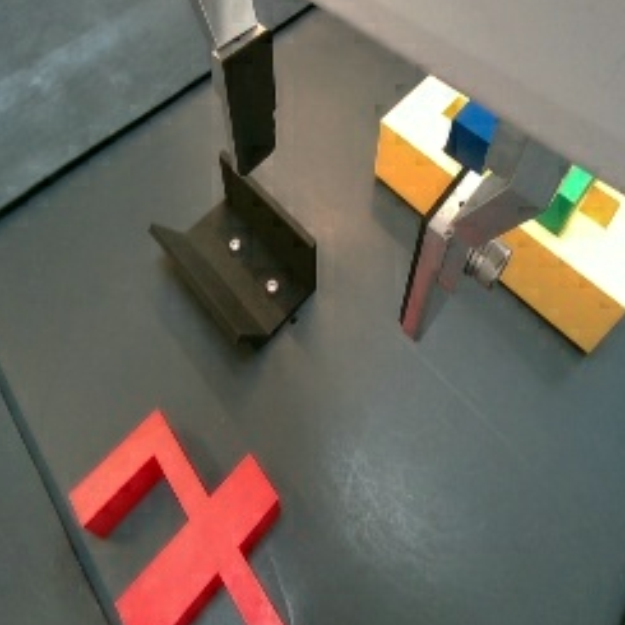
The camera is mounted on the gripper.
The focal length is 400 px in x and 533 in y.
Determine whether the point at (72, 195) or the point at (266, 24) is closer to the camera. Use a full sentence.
In the comparison between the point at (72, 195) and the point at (266, 24), the closer to the camera is the point at (72, 195).
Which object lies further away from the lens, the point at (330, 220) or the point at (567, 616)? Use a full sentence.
Of the point at (330, 220) and the point at (567, 616), the one farther from the camera is the point at (330, 220).
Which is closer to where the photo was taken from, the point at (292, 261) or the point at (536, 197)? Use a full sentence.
Comparing how far the point at (292, 261) and the point at (536, 197) are from the camera, the nearer is the point at (536, 197).
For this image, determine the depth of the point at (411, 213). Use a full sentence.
Seen from the camera, the point at (411, 213) lies at a depth of 40 cm.
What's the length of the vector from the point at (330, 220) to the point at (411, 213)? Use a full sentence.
The actual distance between the point at (330, 220) and the point at (411, 213) is close to 8 cm.
